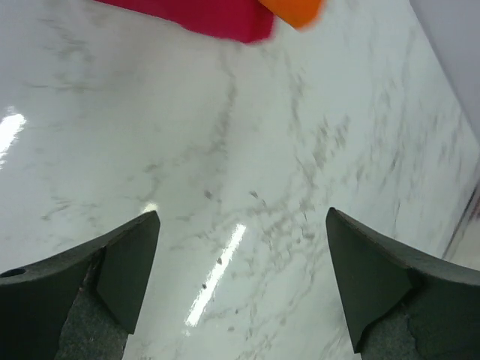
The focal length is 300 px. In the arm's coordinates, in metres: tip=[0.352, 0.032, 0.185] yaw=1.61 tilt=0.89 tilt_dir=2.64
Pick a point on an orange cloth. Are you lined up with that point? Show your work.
Orange cloth: pixel (298, 13)
Spot straight below the gripper: (150, 178)
Offset right in the picture ≈ 0.126 m
Offset up in the picture ≈ 0.156 m
Picture right, in the arm's axes = (cos(yaw), sin(yaw)) = (cos(1.61), sin(1.61)) = (-0.039, 0.999)
Picture up, in the arm's axes = (-sin(yaw), cos(yaw)) = (-0.999, -0.039)
Move = offset right × picture right + offset up × picture up = 0.126 × (-0.039, 0.999) + 0.156 × (-0.999, -0.039) = (-0.161, 0.120) m
New position = tip + move = (0.352, 0.032) + (-0.161, 0.120) = (0.191, 0.152) m
Length of the move = √((-0.161)² + 0.120²) = 0.201 m
Lined up (within 0.02 m)? 0.201 ≥ 0.02, so no
